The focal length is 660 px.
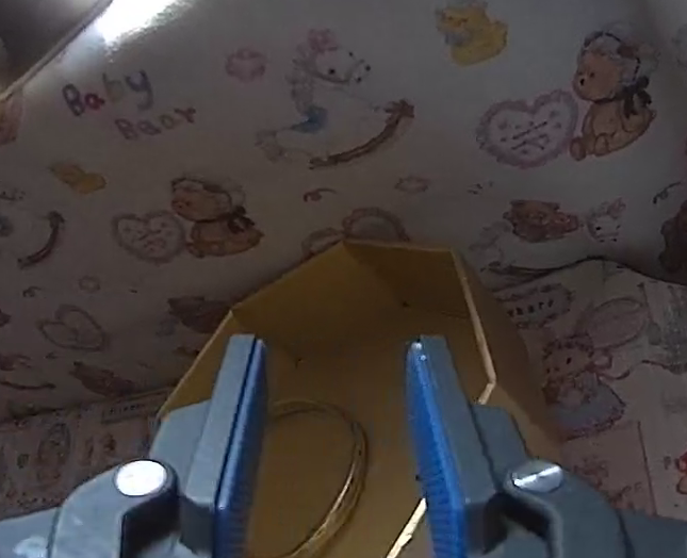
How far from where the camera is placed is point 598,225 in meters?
0.20

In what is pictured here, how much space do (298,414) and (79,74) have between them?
13.8 centimetres

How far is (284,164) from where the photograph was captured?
189 millimetres

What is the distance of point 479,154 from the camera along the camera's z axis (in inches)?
6.93

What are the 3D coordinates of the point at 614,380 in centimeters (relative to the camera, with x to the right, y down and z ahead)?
(7.9, 3.2, 18.0)

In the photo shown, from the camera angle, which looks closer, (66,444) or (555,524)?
(555,524)

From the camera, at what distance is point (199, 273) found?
23.2 cm

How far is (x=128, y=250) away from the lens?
0.23 metres

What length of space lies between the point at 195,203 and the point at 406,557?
0.423ft

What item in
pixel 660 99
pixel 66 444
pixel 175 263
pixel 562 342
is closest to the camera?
pixel 660 99

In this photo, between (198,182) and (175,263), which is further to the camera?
(175,263)

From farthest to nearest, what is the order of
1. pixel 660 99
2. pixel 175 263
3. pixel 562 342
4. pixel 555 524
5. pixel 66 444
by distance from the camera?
pixel 66 444, pixel 175 263, pixel 562 342, pixel 660 99, pixel 555 524

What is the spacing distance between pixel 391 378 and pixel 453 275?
4.7cm

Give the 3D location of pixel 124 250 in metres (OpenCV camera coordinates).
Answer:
(-0.079, -0.009, 0.226)

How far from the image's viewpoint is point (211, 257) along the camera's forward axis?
0.741ft

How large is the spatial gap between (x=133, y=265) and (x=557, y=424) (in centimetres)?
15.5

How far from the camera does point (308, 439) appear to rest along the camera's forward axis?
0.731ft

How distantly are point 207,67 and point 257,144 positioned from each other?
0.098 feet

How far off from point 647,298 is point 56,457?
0.901 feet

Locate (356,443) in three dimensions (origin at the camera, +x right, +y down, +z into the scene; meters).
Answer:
(0.004, 0.053, 0.205)

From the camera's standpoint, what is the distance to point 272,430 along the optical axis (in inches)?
9.27

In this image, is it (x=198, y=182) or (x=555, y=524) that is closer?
(x=555, y=524)

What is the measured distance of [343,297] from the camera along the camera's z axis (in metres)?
0.23
